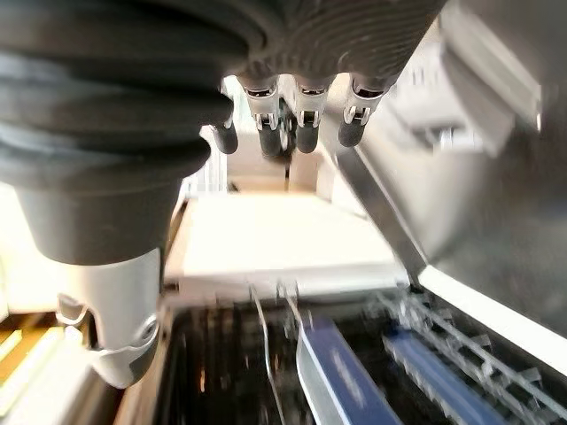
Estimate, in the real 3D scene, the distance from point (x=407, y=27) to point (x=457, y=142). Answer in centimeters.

Straight line: 9.6 cm.

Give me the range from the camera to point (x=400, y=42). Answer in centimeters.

It's about 7.3 cm away.

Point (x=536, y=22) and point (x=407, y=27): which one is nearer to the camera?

Closer: point (x=407, y=27)

